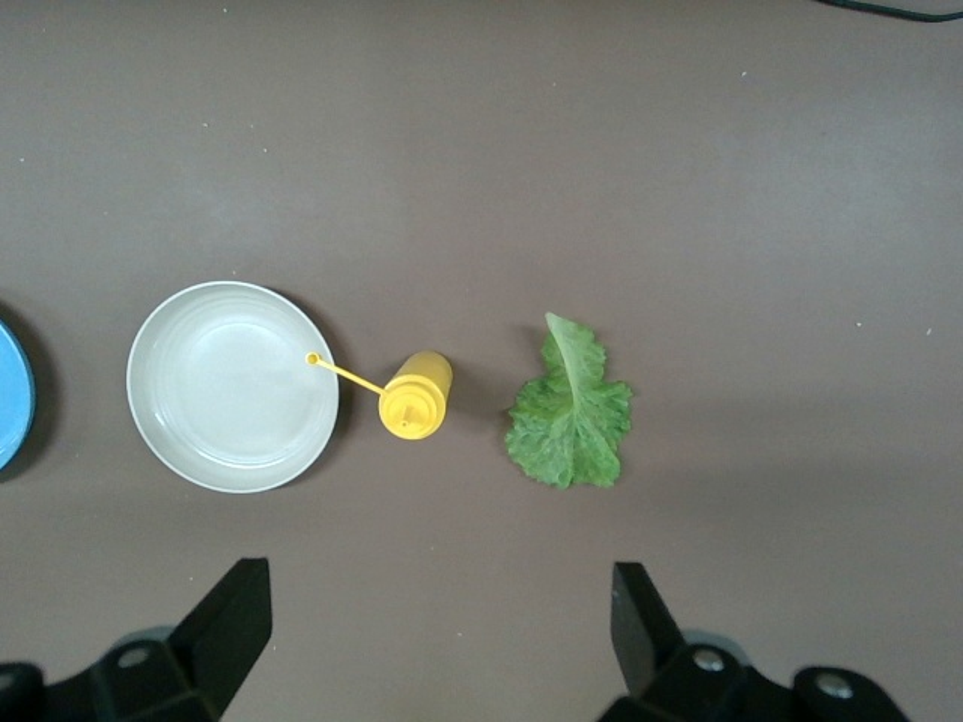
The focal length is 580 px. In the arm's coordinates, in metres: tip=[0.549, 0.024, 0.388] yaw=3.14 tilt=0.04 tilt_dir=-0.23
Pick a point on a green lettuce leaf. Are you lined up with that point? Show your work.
Green lettuce leaf: pixel (569, 414)
Going straight down, the gripper lands at: (484, 382)
Offset right in the picture ≈ 0.077 m
Offset up in the picture ≈ -0.027 m
Picture right, in the arm's axes = (cos(yaw), sin(yaw)) = (cos(3.14), sin(3.14)) = (-1.000, 0.002)
Picture up, in the arm's axes = (-sin(yaw), cos(yaw)) = (-0.002, -1.000)
Move = offset right * picture right + offset up * picture up = 0.077 * (-1.000, 0.002) + (-0.027) * (-0.002, -1.000) = (-0.077, 0.027) m
Goal = tip + move = (0.549, 0.024) + (-0.077, 0.027) = (0.472, 0.051) m
Distance to move = sqrt((-0.077)^2 + 0.027^2) = 0.082 m
Lined up (within 0.02 m)? 0.082 >= 0.02, so no
